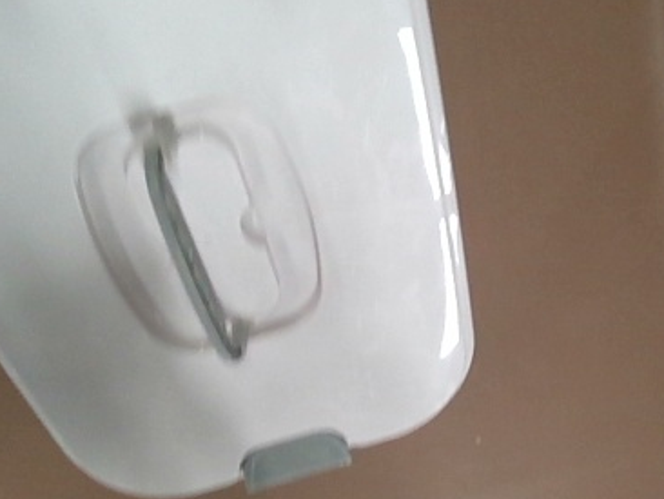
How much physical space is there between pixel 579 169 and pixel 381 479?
13.43 inches

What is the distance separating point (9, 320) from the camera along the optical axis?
0.35m

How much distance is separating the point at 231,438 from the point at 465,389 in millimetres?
278

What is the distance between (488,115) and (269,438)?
26.3 cm

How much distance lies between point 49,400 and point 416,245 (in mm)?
204

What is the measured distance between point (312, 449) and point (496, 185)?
23.7 centimetres

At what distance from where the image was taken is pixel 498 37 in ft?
1.52

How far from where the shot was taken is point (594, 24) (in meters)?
0.47

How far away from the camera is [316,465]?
1.349ft

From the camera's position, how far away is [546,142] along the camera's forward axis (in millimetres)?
504

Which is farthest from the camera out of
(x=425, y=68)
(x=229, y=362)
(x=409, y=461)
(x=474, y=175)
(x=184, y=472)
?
(x=409, y=461)

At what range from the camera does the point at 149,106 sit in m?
0.31

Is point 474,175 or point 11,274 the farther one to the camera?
point 474,175

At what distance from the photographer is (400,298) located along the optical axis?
1.204 feet

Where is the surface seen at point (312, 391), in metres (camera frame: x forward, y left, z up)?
(0.390, 0.010, -0.079)

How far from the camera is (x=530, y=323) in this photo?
0.58 m

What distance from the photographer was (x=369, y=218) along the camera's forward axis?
343mm

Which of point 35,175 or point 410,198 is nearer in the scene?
point 35,175

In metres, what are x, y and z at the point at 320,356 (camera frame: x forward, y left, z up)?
(0.380, 0.006, -0.058)

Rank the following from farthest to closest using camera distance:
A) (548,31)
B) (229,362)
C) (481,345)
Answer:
(481,345), (548,31), (229,362)

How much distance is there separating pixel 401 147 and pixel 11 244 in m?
0.18

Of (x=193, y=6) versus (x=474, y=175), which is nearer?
(x=193, y=6)

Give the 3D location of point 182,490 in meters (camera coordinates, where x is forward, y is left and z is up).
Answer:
(0.414, 0.088, -0.143)
